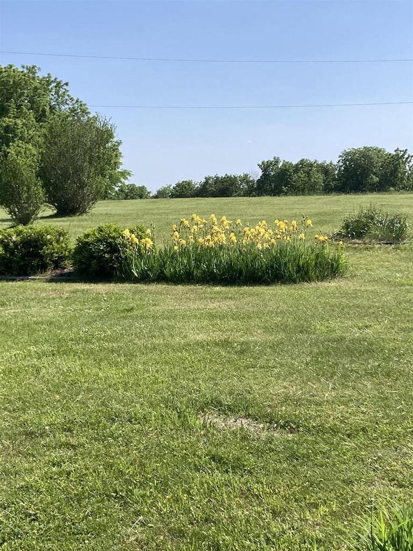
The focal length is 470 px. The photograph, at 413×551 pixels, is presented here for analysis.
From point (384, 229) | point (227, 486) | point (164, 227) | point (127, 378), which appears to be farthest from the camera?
point (164, 227)

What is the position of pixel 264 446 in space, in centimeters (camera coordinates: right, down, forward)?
(31, 93, 253)

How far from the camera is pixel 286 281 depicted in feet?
22.7

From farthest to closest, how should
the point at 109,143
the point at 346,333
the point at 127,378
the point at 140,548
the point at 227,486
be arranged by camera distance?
1. the point at 109,143
2. the point at 346,333
3. the point at 127,378
4. the point at 227,486
5. the point at 140,548

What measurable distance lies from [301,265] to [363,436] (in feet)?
14.9

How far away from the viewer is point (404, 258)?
8.95 meters

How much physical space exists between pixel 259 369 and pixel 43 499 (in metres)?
1.84

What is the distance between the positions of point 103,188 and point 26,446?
2084cm

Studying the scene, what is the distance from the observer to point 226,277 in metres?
7.02

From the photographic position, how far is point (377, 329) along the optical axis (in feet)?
14.7

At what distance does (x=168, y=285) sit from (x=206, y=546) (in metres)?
5.17

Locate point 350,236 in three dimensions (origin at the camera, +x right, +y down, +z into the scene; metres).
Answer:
(3.36, -0.90, 10.89)

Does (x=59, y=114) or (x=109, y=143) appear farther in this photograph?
(x=59, y=114)

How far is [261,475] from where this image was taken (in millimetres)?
2283

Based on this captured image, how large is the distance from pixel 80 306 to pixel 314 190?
52.4 meters

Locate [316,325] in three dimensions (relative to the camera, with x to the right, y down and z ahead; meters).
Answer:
(1.08, 0.50, 4.60)

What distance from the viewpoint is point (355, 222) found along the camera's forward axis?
11234 millimetres

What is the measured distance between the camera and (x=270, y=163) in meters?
60.2

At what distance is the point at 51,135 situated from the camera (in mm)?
20266

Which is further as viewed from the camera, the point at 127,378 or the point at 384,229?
the point at 384,229

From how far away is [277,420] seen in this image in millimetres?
2811

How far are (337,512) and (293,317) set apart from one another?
297 cm

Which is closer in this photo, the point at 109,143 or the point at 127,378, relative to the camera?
the point at 127,378
